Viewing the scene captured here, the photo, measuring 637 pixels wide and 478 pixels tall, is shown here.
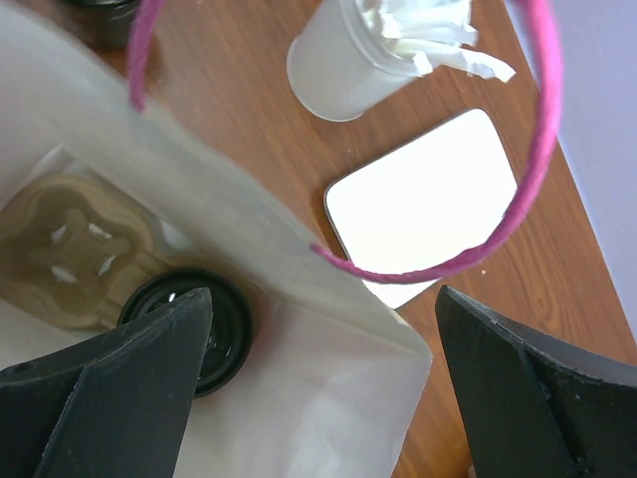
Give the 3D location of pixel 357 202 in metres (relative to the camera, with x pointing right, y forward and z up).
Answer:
(0.033, 0.410, 0.044)

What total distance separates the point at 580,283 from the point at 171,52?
628 millimetres

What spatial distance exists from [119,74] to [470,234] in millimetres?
401

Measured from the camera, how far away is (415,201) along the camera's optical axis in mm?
436

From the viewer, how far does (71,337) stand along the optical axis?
0.31 m

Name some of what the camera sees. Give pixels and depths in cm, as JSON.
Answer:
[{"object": "carrier", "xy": [70, 249], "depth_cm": 33.3}, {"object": "cup lid", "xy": [229, 331], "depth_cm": 26.8}]

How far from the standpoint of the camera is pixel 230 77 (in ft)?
1.27

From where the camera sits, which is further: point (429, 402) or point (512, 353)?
point (429, 402)

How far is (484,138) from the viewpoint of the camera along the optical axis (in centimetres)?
47.3

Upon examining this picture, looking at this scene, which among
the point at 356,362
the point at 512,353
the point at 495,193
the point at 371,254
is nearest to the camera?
the point at 512,353

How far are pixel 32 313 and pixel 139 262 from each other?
0.09 m

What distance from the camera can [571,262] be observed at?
23.02 inches

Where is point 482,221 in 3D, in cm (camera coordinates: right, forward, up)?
(18.8, 47.2, 2.8)

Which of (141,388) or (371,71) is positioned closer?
(141,388)

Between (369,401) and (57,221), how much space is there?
1.005 ft

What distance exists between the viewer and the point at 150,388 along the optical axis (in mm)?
97

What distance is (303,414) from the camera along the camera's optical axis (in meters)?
0.20

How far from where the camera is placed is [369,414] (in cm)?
17.1
